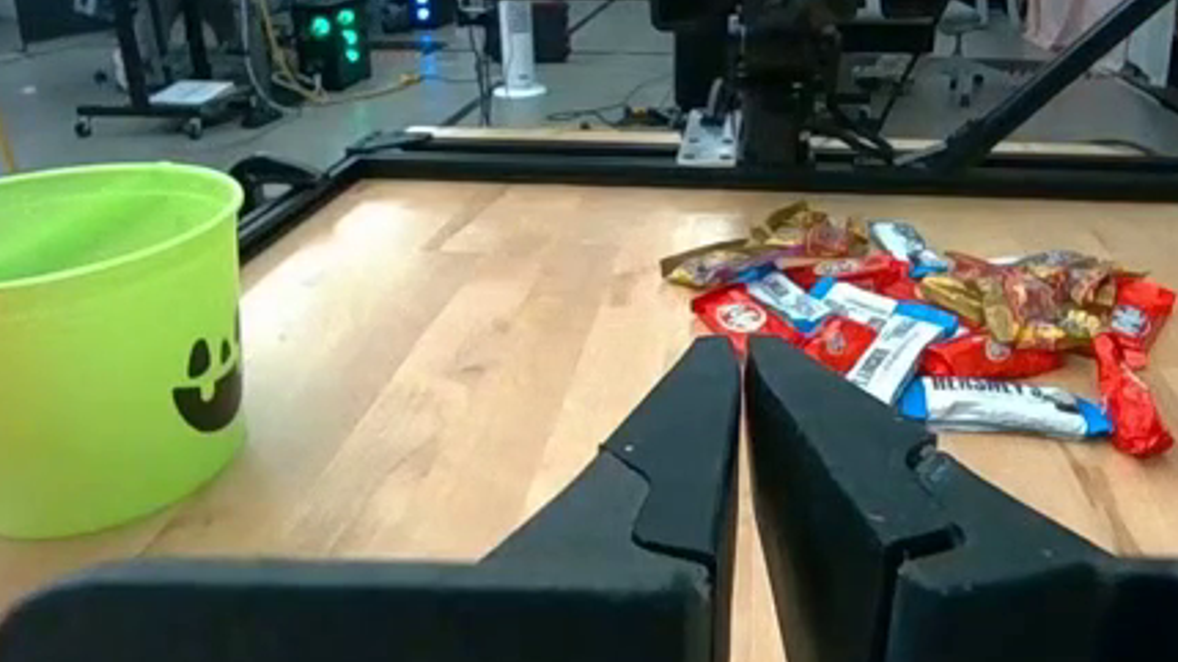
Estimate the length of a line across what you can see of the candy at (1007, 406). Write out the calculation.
Real size ≈ 9.3 cm
Edges: (901, 400), (1101, 413)
Size in the image = √((1101 − 901)² + (413 − 400)²) = 200 px
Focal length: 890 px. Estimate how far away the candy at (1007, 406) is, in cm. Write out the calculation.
Depth = focal length × real size / size in the image = 890 × 9.3 / 200 = 41.4 cm
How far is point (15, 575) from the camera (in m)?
0.33
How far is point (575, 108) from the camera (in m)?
4.09
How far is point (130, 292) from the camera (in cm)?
32.4
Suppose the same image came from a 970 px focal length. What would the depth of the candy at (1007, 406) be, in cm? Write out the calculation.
Depth = focal length × real size / size in the image = 970 × 9.3 / 200 = 45.1 cm
